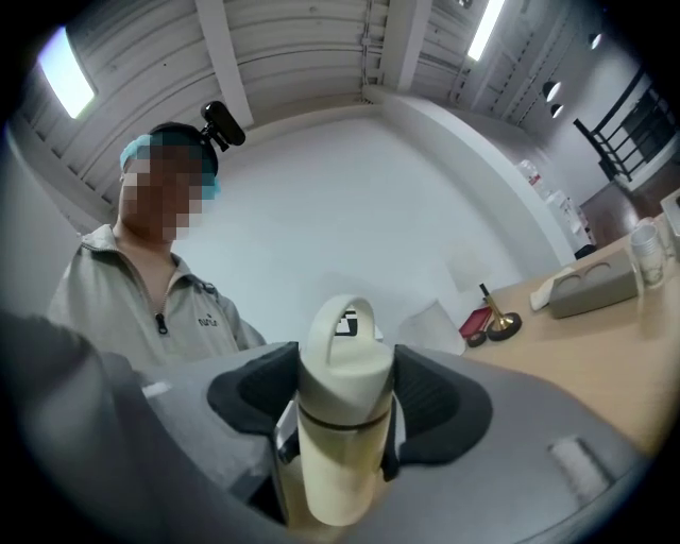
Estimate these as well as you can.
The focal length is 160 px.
Estimate the distance between the camera and the spot at pixel (x=329, y=164).
1) 179.7 cm
2) 28.7 cm
3) 97.5 cm
4) 52.9 cm
3) 97.5 cm
What's the depth of the spot at pixel (x=205, y=247) in this frame?
1) 17.0 cm
2) 73.0 cm
3) 35.3 cm
2) 73.0 cm
What's the length of the vector from the spot at pixel (x=205, y=247) to the spot at pixel (x=337, y=285)?
1) 76.6 cm
2) 265.1 cm
3) 115.9 cm
4) 175.3 cm
1) 76.6 cm
Does the spot at pixel (x=445, y=286) sit beyond the 100 cm mark from the camera?
1) Yes
2) No
2) No
How far from the camera would you say the spot at pixel (x=327, y=257) is?
1) 74.5 cm
2) 113.3 cm
1) 74.5 cm
please estimate depth for the spot at pixel (x=196, y=226)
1) 41.6 cm
2) 77.4 cm
3) 143.8 cm
2) 77.4 cm
